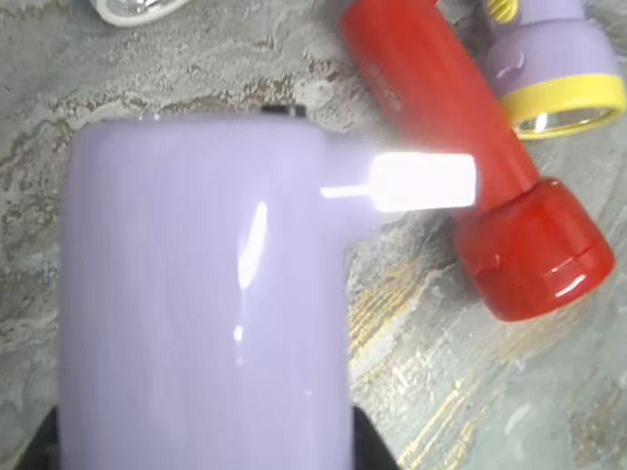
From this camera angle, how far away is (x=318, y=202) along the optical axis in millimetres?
73

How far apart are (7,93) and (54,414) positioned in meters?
0.15

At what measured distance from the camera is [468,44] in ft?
0.88

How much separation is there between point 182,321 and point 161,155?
1.7 centimetres

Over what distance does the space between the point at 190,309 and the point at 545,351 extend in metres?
0.22

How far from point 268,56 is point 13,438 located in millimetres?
156

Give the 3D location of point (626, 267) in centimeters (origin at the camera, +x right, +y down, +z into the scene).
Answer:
(12.4, 0.8, 27.8)

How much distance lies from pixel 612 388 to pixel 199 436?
238 millimetres

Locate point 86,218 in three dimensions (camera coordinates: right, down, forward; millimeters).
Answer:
(-27, -2, 69)

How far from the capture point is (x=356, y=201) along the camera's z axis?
77mm

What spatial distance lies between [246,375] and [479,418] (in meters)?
0.20

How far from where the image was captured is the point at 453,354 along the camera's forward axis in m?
0.25

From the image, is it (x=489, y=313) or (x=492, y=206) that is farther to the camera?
(x=489, y=313)

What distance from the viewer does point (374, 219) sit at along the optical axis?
0.264ft

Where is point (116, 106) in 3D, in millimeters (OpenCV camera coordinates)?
(-75, -45, 216)

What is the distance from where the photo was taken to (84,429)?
0.07m

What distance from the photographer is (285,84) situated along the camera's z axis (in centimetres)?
23.9

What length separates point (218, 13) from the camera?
0.23 metres

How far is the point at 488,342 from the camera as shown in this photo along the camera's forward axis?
0.26 meters
